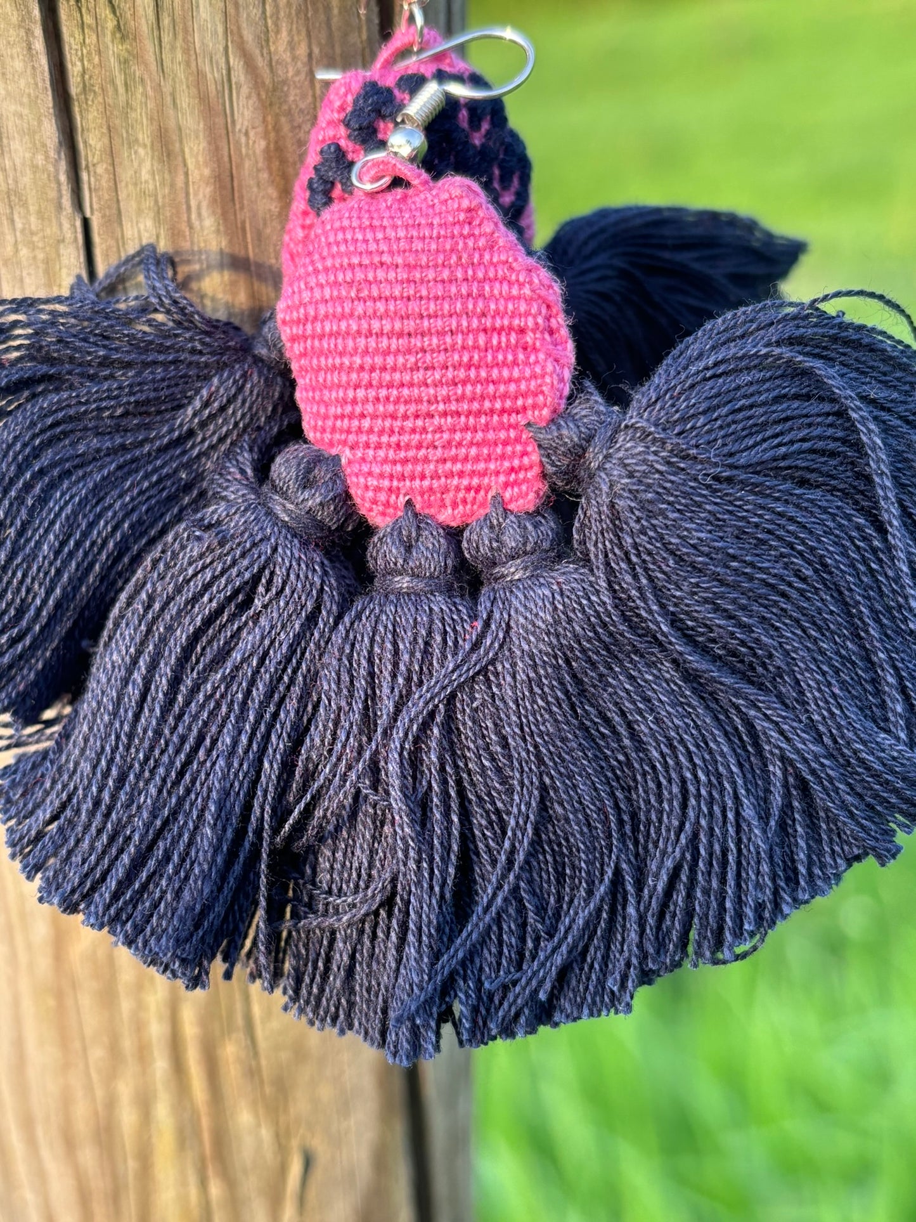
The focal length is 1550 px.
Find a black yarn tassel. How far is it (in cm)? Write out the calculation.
Pixel: (381, 802)
Endpoints: (362, 1037), (411, 508)
Apparent span = sqrt((411 - 362)**2 + (1037 - 508)**2) = 531 px
Actual span ~ 4.9 cm
Distance from the camera = focal length * actual span / apparent span = 1550 * 4.9 / 531 = 14.3 cm
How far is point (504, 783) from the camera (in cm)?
14.1
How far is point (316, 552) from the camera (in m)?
0.15
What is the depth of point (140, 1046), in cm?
18.2
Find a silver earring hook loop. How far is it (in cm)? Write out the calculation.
Pixel: (475, 38)
Endpoints: (397, 65), (534, 58)
Apparent span = sqrt((534 - 397)**2 + (65 - 58)**2) = 137 px
Actual span ~ 1.3 cm
Distance from the camera = focal length * actual span / apparent span = 1550 * 1.3 / 137 = 14.7 cm
